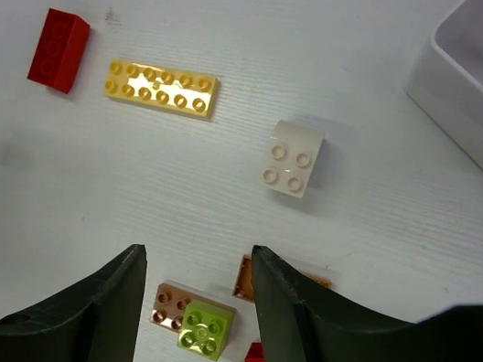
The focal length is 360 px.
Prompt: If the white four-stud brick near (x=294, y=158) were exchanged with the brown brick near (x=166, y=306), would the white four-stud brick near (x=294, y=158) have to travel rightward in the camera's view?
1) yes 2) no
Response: 2) no

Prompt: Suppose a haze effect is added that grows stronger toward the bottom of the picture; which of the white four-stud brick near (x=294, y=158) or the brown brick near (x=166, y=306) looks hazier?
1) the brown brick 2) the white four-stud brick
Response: 1) the brown brick

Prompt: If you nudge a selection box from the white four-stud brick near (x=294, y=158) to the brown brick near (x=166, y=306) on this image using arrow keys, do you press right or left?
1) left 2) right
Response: 1) left

